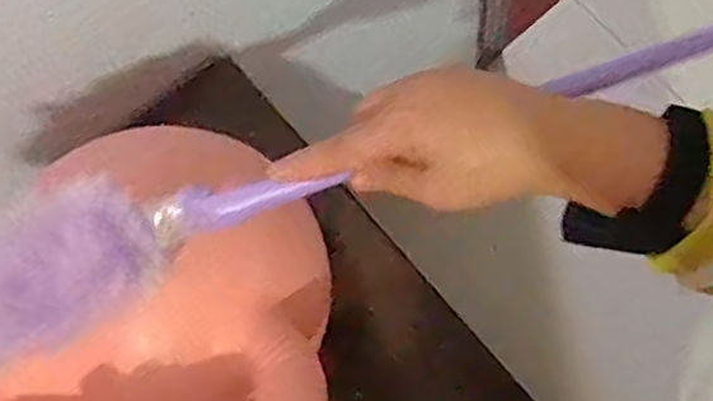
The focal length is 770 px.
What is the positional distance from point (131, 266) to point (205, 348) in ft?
0.310

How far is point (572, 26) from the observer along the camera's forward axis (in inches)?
64.66

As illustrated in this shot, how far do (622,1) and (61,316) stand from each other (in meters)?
1.552

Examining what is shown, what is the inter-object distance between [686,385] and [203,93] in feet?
3.763

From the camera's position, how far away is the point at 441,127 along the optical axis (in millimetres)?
391

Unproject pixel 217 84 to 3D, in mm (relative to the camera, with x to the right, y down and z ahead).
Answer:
(-133, -117, 774)

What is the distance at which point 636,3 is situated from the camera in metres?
1.662

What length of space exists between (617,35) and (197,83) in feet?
3.816

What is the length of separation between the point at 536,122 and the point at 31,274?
0.853 ft

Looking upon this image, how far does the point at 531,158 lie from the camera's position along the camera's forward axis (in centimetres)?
38.1

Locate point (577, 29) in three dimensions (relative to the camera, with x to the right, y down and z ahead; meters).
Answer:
(0.499, -0.385, 1.648)

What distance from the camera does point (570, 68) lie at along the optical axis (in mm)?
1687

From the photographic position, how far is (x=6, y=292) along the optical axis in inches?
15.81

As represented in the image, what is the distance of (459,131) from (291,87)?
1.614ft

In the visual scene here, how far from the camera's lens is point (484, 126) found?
386mm

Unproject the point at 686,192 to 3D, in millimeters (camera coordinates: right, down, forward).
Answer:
(180, -5, 398)

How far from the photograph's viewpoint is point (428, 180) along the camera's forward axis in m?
0.397

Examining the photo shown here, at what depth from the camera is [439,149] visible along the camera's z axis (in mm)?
392
